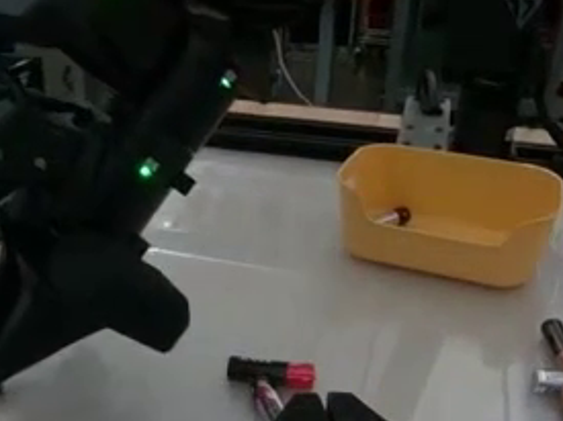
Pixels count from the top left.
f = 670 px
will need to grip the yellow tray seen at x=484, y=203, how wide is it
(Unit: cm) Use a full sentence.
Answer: The yellow tray seen at x=484, y=203 measures 14.5 cm across.
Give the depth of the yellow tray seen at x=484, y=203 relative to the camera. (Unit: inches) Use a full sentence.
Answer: The camera is separated from the yellow tray seen at x=484, y=203 by 20.5 in.
